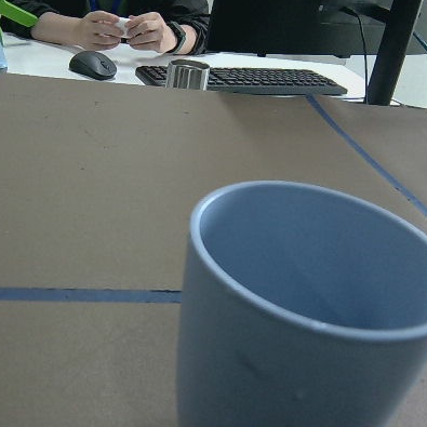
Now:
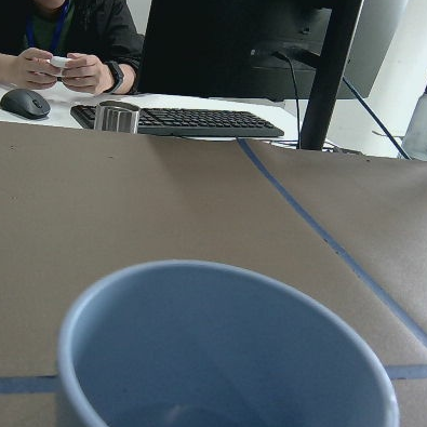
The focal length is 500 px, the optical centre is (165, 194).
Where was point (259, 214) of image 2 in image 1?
[332, 164]
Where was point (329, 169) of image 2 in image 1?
[398, 123]
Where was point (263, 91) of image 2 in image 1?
[331, 47]
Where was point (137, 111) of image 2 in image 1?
[207, 69]
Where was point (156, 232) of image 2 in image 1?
[236, 179]
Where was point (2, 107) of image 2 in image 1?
[72, 69]
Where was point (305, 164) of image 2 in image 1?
[374, 119]
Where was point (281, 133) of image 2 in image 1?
[344, 91]
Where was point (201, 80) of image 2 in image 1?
[269, 37]
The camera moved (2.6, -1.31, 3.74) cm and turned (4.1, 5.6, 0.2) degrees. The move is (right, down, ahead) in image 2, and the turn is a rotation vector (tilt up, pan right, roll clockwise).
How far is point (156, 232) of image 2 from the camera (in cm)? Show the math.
Same point in image 1: (236, 179)
Lens distortion: small
With the camera's turn undone = (236, 179) rotated by (-4.1, -5.6, -0.2) degrees = (187, 215)
Shift in x = 187 - 156 = 31 px
Pixels from centre = 187 - 165 = 22 px
Depth = (focal length * move right - pixels from centre * move ahead) / shift = (500 * 2.6 - 22 * 3.74) / 31 = (1300 - 82.28) / 31 = 1217.72 / 31 = 39.3 cm
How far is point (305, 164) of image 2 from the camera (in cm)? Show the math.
Same point in image 1: (374, 119)
Lens distortion: small
With the camera's turn undone = (374, 119) rotated by (-4.1, -5.6, -0.2) degrees = (317, 157)
Shift in x = 317 - 305 = 12 px
Pixels from centre = 317 - 165 = 152 px
Depth = (focal length * move right - pixels from centre * move ahead) / shift = (500 * 2.6 - 152 * 3.74) / 12 = (1300 - 568.48) / 12 = 731.52 / 12 = 61.0 cm
